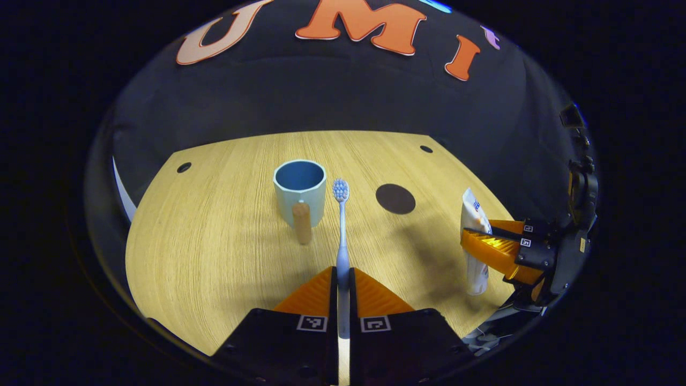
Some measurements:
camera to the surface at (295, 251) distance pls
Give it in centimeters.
Approximately 29 cm.
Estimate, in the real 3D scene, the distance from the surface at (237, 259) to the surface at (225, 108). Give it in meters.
Approximately 0.49 m.
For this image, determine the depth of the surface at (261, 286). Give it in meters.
Approximately 0.23 m.
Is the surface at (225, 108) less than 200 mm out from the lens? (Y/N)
N.
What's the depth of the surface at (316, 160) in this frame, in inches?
Approximately 19 in.
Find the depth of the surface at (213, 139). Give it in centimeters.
Approximately 45 cm.
